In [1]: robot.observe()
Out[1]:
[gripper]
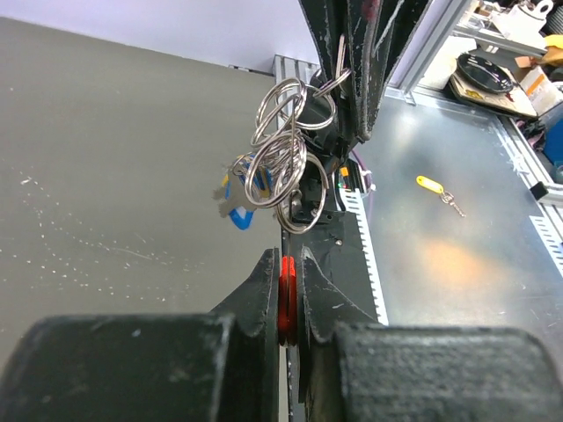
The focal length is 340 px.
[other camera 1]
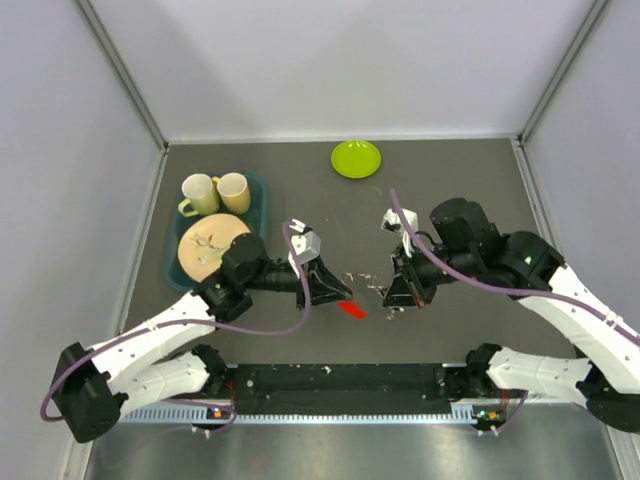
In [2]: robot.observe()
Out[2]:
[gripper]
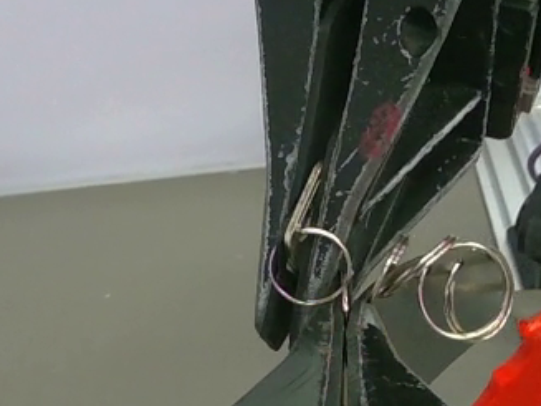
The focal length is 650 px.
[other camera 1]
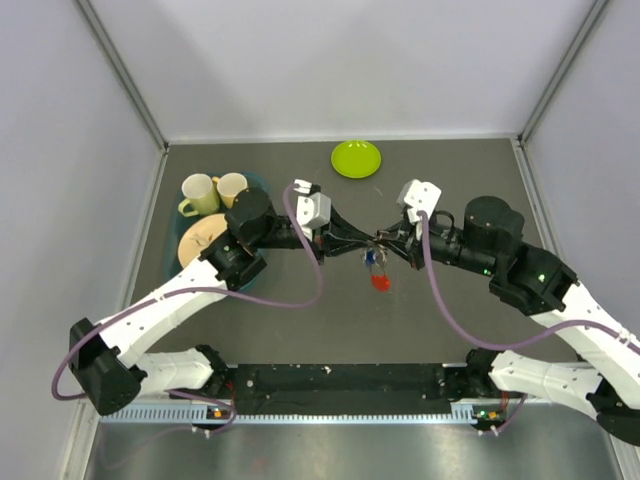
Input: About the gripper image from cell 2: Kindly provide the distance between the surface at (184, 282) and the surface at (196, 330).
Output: 6.4 cm
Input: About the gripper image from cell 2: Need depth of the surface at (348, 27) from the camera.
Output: 13.8 cm
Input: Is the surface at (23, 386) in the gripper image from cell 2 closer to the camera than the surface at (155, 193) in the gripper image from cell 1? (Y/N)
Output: N
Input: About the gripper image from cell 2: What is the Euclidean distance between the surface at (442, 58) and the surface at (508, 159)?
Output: 58.0 cm
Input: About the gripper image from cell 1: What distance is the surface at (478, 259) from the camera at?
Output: 52.3 cm
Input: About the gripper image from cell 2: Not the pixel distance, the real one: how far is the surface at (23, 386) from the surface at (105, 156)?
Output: 33.4 cm
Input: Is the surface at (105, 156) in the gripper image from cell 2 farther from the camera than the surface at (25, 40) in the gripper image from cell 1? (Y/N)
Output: Y
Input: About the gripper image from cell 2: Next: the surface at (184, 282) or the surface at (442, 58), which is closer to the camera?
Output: The surface at (442, 58)
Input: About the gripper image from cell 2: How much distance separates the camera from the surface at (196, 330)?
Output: 60.3 cm
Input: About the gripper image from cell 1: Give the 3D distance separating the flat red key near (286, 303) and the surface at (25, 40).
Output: 68.0 cm
